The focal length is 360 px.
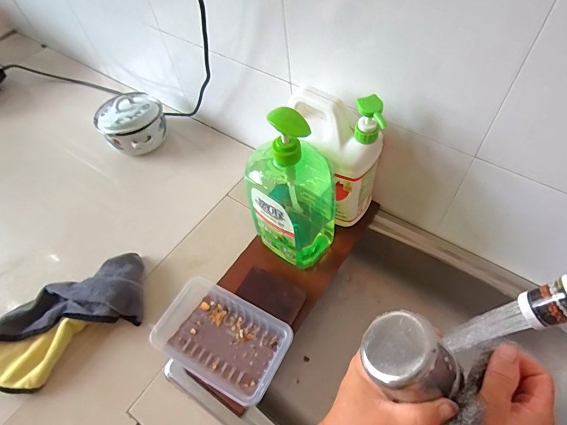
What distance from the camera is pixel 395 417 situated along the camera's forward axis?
251 mm

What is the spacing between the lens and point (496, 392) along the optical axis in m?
0.255

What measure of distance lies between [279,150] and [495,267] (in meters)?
0.435

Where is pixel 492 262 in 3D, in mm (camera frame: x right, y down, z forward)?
(359, 85, 602)

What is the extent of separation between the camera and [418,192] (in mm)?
625

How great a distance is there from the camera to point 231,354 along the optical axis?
1.824 feet

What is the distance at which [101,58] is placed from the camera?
96.2 cm

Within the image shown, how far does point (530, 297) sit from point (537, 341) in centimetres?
36.7

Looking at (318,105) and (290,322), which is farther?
(290,322)

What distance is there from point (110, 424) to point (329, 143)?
1.680ft

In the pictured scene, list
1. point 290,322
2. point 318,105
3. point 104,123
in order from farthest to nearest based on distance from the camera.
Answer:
point 104,123
point 290,322
point 318,105

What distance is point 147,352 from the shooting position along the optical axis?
588 mm

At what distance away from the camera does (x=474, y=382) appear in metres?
0.265

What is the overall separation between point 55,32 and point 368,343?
1.068 meters

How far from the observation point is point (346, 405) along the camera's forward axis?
0.277 m

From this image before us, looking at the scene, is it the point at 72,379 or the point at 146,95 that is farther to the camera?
the point at 146,95

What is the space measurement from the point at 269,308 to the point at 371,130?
303 mm

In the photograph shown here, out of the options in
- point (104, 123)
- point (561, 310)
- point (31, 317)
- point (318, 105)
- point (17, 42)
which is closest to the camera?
point (561, 310)

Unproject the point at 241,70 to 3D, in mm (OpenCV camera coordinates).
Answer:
(-68, -238, 616)

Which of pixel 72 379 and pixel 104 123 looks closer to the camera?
pixel 72 379

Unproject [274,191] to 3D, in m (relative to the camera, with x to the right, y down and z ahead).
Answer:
(-0.014, -0.035, 0.614)

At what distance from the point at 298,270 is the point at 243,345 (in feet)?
0.500

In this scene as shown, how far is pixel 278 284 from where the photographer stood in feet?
1.887
